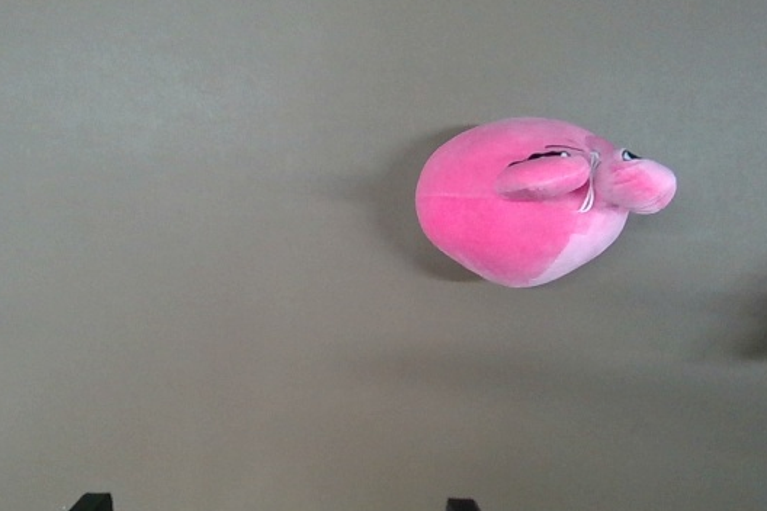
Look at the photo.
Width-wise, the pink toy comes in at 172 mm.
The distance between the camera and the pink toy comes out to 428 mm.
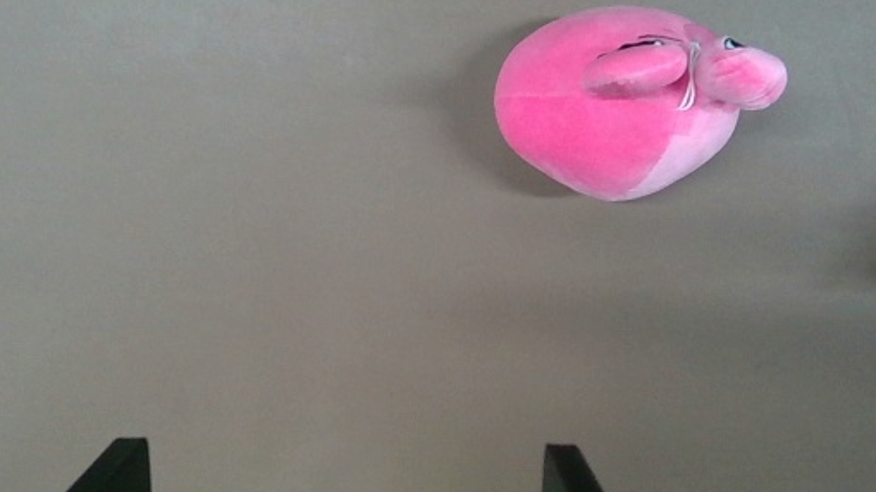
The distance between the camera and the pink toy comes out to 456 mm.
